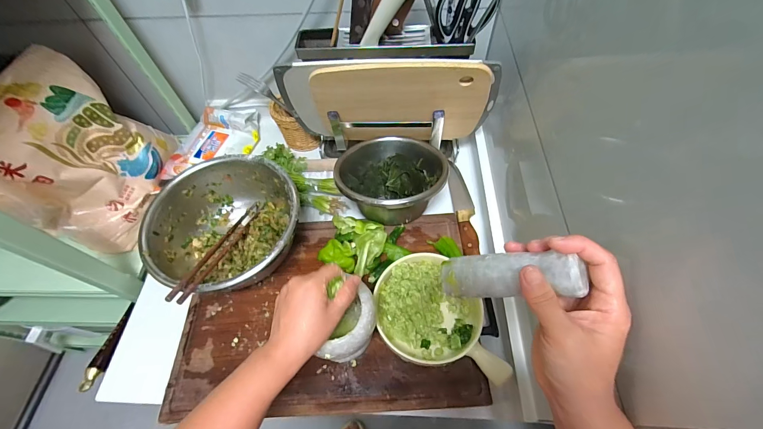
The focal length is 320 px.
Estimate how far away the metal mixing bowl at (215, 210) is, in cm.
53.0
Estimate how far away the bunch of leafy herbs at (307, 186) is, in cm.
64.1
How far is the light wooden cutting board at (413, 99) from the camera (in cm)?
54.8
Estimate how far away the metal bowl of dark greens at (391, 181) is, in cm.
59.0
